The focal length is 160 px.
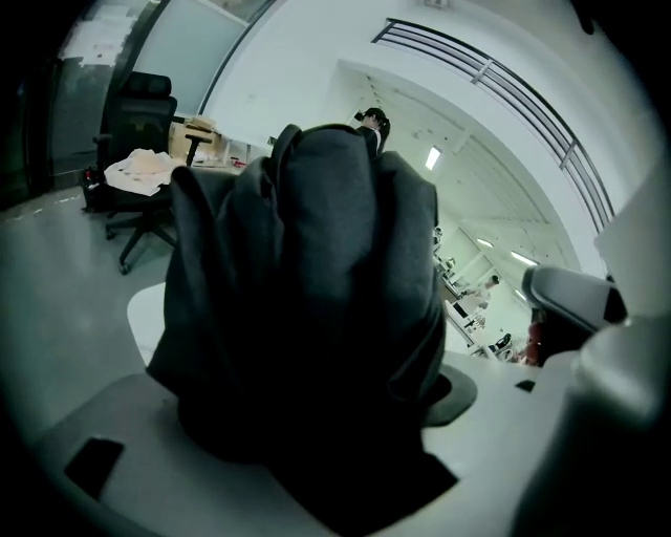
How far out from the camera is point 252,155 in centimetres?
146.0
